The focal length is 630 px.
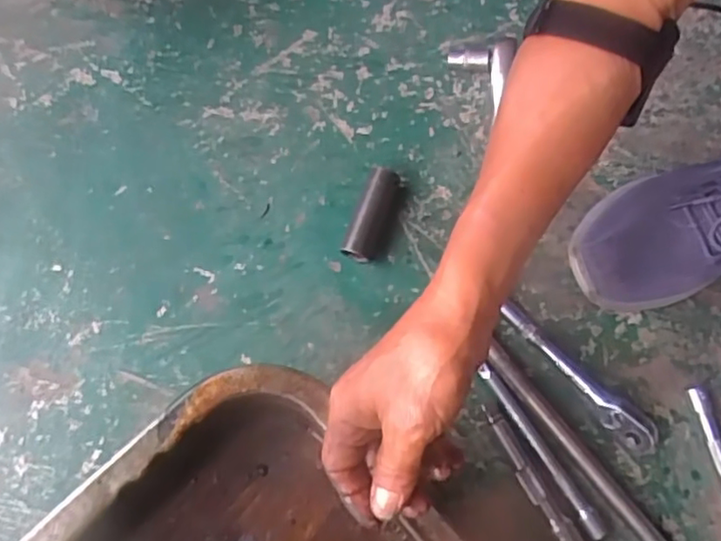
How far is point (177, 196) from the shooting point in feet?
1.806

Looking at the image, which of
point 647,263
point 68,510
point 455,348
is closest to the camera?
point 455,348

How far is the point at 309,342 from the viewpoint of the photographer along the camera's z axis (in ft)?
1.718

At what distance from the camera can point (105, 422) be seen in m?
0.502

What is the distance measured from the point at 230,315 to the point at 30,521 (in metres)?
0.206

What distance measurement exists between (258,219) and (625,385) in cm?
33.6

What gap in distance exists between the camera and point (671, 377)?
0.516 m

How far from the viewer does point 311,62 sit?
22.84 inches

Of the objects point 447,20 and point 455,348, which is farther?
point 447,20

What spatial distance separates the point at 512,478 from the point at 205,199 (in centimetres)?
34.3

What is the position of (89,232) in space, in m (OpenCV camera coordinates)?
(-0.232, -0.034, 0.542)

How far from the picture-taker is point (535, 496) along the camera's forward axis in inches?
19.02

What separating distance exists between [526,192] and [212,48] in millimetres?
377

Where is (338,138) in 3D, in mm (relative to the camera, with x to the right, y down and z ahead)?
(-20, -122, 565)

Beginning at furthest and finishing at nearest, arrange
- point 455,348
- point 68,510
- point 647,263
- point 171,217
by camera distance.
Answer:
1. point 171,217
2. point 647,263
3. point 68,510
4. point 455,348

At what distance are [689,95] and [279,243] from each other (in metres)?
0.408

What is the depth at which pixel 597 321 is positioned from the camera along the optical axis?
1.722 feet

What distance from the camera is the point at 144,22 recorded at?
58.6 centimetres

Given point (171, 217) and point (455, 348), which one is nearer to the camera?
point (455, 348)

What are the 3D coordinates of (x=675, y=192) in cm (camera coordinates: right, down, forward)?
(25.8, -6.4, 50.2)

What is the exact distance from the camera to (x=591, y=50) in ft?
1.076

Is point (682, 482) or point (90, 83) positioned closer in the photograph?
point (682, 482)

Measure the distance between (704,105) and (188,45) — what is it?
490 millimetres
